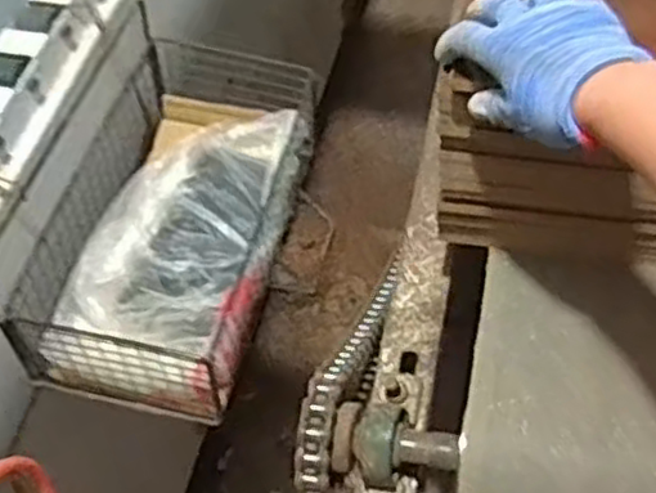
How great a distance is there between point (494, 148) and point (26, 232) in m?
0.324

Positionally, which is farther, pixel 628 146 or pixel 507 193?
pixel 507 193

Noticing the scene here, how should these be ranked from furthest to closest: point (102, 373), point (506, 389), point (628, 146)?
point (506, 389) → point (102, 373) → point (628, 146)

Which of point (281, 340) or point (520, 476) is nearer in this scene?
point (520, 476)

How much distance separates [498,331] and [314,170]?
110.7cm

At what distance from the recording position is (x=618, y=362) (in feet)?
2.105

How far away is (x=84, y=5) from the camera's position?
2.035 feet

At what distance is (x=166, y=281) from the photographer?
618 millimetres

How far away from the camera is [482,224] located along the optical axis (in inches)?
27.53

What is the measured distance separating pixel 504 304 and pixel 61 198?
34.2cm

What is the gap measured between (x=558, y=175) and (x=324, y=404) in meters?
0.248

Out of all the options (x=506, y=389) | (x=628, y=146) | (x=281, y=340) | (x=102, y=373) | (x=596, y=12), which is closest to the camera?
(x=628, y=146)

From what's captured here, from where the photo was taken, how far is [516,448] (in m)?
0.614

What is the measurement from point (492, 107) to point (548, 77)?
7.3 cm

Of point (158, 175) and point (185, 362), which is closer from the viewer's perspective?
point (185, 362)

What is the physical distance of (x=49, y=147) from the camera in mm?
582

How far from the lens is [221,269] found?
25.09 inches

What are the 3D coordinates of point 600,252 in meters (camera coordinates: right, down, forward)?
(0.224, 0.005, 0.702)

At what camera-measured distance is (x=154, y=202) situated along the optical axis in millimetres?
674

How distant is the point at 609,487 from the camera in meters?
0.595

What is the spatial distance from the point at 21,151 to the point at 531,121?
1.031 ft

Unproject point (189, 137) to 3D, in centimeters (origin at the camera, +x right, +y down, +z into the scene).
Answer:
(-11.0, -8.7, 71.7)

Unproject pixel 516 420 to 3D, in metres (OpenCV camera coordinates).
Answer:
(0.138, 0.127, 0.622)
